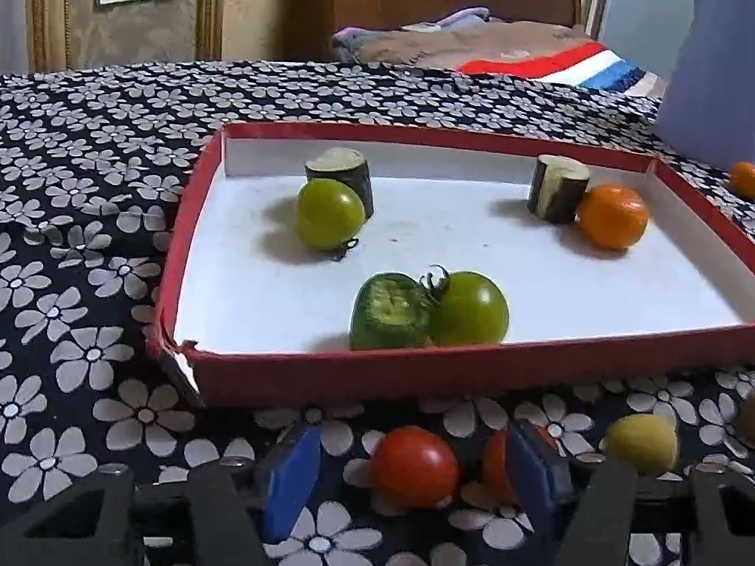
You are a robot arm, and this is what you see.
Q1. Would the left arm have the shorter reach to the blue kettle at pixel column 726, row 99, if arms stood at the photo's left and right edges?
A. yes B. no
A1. B. no

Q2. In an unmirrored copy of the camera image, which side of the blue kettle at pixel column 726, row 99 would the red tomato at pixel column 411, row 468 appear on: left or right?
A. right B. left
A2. B. left

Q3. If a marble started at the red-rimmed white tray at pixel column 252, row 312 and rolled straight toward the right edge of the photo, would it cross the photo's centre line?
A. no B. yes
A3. B. yes

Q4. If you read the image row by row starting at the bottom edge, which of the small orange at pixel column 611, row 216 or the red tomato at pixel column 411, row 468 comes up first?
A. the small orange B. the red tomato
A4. B. the red tomato

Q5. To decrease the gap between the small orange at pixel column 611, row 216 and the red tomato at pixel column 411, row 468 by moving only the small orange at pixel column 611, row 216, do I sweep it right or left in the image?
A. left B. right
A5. A. left

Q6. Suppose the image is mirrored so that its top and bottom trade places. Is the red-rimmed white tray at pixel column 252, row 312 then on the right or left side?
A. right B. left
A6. B. left

